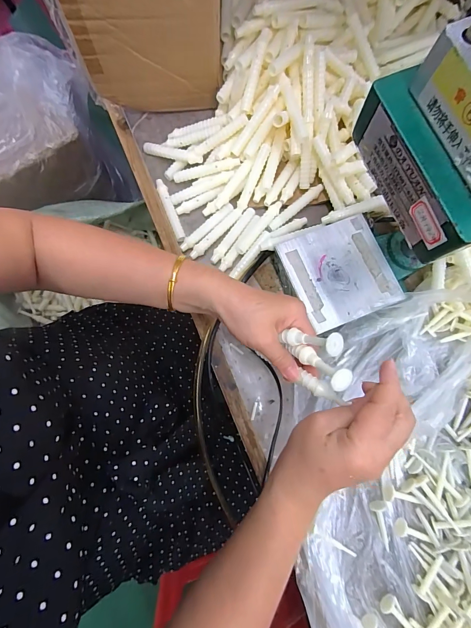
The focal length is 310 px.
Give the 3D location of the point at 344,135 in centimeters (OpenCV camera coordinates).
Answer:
(14.7, -24.2, 42.2)

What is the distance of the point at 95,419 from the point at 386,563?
35.9cm

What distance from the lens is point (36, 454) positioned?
0.576 ft

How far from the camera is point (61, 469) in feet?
0.62

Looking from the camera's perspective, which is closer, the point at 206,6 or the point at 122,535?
the point at 122,535

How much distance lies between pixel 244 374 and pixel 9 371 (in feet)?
0.88

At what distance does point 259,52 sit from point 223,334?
35.4cm

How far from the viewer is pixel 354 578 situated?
0.35 metres

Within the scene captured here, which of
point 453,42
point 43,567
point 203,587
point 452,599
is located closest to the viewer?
point 453,42

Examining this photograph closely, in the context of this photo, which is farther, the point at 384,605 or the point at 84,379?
the point at 384,605

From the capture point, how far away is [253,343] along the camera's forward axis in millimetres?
287

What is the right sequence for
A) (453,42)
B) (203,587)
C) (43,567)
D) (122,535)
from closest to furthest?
1. (453,42)
2. (43,567)
3. (203,587)
4. (122,535)

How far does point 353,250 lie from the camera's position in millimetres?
384

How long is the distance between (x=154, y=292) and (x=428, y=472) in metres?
0.37

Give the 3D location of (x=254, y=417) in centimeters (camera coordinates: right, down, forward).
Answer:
(2.4, 12.8, 38.6)

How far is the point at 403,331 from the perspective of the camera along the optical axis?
1.287ft

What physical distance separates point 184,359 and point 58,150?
0.60 meters

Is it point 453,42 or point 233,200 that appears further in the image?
point 233,200

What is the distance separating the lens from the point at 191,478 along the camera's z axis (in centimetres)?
37.3

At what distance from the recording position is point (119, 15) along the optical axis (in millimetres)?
337

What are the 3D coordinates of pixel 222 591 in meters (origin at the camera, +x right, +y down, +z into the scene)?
(-0.010, 0.219, 0.246)

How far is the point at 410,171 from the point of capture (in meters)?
0.15

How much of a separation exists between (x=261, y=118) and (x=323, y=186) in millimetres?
122
